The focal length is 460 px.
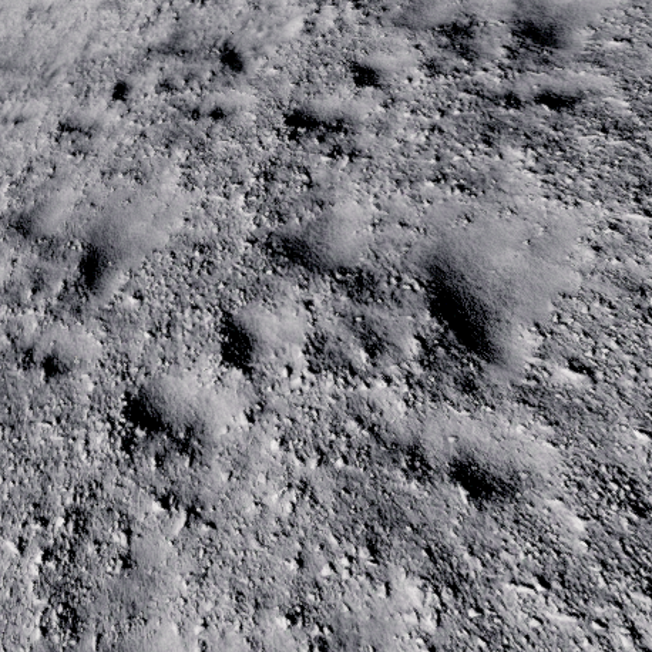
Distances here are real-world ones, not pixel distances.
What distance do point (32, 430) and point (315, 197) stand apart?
371 centimetres

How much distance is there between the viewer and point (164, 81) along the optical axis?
7451 millimetres

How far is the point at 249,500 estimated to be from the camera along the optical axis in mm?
3267

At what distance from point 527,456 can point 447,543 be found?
0.80 meters

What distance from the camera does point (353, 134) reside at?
5.59 meters

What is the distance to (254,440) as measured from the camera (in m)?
3.55

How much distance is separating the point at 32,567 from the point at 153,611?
118cm

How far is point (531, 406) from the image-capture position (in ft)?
10.8

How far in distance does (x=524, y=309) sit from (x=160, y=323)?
332 centimetres

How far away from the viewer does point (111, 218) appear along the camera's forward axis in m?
5.72

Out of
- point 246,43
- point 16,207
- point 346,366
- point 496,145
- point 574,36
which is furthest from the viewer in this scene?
point 246,43

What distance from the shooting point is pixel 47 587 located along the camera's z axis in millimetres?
3148

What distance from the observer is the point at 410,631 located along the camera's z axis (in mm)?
2612

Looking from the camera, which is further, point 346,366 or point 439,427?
point 346,366

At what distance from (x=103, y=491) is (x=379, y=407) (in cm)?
238

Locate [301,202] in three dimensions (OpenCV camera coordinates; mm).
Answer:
(-295, -1304, 5105)

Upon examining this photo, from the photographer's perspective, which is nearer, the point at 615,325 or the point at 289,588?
the point at 289,588

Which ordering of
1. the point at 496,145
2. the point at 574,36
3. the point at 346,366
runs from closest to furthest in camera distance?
1. the point at 346,366
2. the point at 496,145
3. the point at 574,36

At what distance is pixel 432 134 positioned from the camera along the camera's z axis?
5.27m

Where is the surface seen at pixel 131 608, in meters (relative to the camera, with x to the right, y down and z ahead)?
(-1.39, 2.02, 2.95)

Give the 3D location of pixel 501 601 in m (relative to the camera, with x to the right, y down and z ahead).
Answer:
(1.04, 1.64, 2.63)

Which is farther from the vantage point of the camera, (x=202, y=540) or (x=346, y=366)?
(x=346, y=366)

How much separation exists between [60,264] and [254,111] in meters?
3.21
